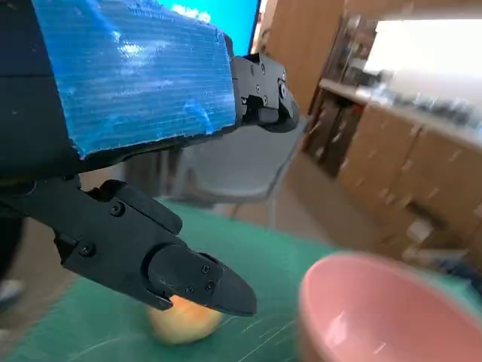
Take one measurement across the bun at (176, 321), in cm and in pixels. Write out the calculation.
Actual span ~ 6.8 cm
Opposite edges: (147, 310), (210, 334)
Span in pixels = sqrt((210 - 147)**2 + (334 - 310)**2) = 67 px
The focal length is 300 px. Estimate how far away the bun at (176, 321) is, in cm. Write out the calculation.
Distance from the camera = focal length * actual span / span in pixels = 300 * 6.8 / 67 = 30.4 cm
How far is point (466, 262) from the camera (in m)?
1.347
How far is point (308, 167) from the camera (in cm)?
284.1
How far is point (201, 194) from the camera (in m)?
1.152
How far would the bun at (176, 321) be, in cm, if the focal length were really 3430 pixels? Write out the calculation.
Distance from the camera = focal length * actual span / span in pixels = 3430 * 6.8 / 67 = 348.1 cm
